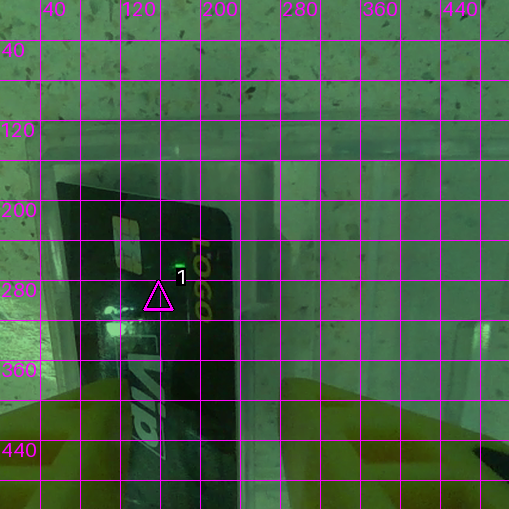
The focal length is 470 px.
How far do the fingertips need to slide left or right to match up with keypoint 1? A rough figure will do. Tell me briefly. It comes to 1 centimetre to the left.
